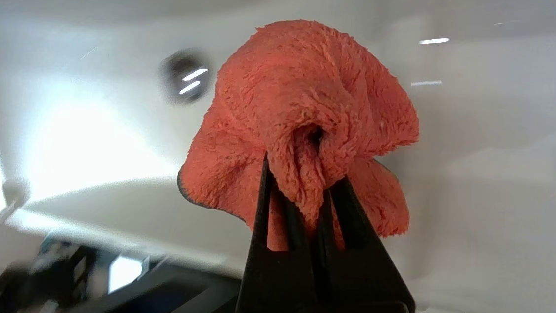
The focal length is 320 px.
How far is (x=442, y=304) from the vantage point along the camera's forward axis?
0.949 feet

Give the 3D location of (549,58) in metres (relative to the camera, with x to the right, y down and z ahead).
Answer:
(0.197, -0.071, 0.230)

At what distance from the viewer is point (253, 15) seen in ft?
1.090

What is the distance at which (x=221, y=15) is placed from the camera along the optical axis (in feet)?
1.139

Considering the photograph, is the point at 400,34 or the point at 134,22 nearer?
the point at 400,34

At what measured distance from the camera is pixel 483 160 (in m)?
0.265

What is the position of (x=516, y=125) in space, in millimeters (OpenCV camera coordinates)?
(188, -24, 249)

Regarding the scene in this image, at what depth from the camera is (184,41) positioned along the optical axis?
401 millimetres

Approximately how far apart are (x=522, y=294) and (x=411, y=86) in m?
0.202

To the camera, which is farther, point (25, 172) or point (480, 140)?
point (25, 172)

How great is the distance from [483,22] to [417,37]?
0.155ft

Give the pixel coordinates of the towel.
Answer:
(306, 112)

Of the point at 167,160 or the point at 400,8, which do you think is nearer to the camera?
the point at 400,8

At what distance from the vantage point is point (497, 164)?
0.260 metres

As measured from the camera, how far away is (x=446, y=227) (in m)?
0.284

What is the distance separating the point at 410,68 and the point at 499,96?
0.234 feet

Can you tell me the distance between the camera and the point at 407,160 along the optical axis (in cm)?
28.7

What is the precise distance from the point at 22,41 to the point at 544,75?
624 millimetres
